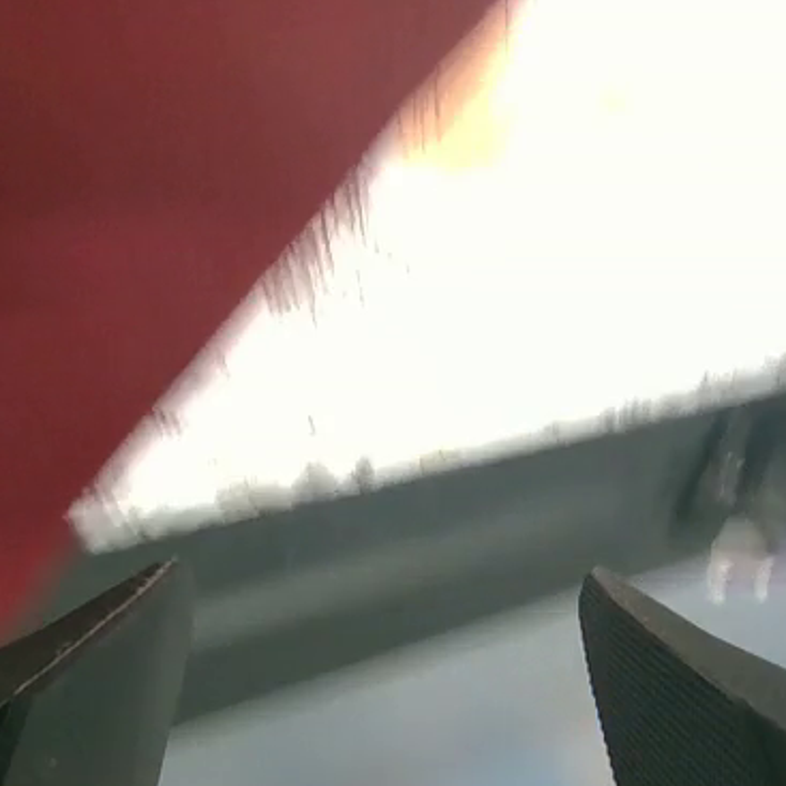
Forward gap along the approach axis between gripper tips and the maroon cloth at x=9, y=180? 2.8 in
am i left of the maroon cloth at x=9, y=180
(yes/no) No
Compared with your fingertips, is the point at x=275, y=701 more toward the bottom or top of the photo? Bottom
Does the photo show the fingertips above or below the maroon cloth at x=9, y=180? Below
